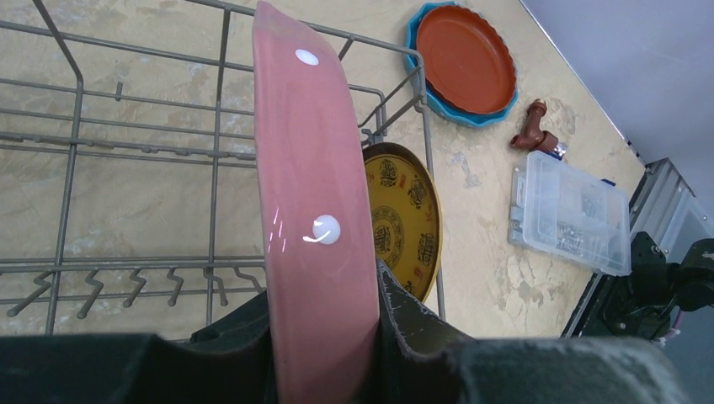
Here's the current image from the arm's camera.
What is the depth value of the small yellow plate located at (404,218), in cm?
27.7 centimeters

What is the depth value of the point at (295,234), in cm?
7.8 centimeters

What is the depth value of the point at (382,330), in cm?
8.3 centimeters

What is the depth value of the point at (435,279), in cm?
23.4 centimeters

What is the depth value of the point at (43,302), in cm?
29.3 centimeters

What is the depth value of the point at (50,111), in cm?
32.6 centimeters

